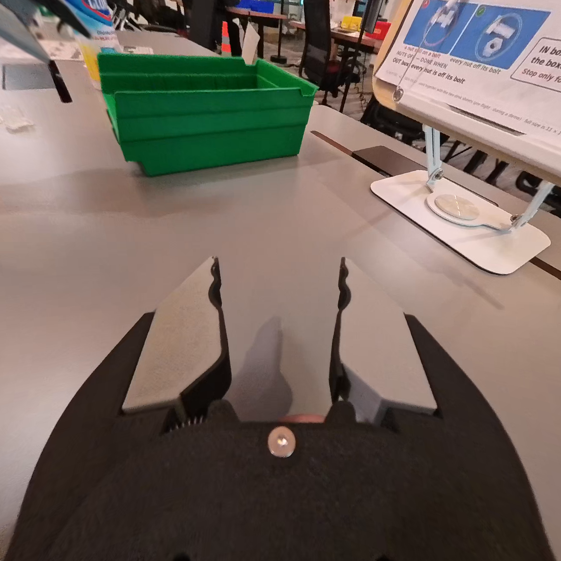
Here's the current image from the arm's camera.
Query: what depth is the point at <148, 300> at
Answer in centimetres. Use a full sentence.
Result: From the lens, the point at <148, 300> is about 21.4 cm away.
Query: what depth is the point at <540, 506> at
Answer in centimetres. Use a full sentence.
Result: From the lens, the point at <540, 506> is about 14.7 cm away.
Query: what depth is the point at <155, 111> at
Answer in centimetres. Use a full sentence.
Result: From the lens, the point at <155, 111> is about 28.4 cm away.
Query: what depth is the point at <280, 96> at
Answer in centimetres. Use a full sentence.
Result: From the lens, the point at <280, 96> is about 34.0 cm away.
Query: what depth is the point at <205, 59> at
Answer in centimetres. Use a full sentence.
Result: From the lens, the point at <205, 59> is about 42.8 cm away.
